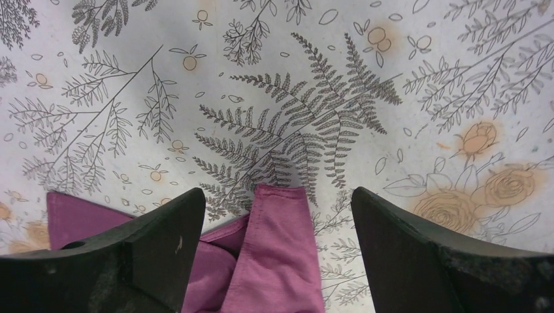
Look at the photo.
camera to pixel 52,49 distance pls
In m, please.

0.176

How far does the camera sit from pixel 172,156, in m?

0.197

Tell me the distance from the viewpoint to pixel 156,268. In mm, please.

92

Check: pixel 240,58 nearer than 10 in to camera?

yes

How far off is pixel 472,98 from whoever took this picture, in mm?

152

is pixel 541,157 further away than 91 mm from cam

yes

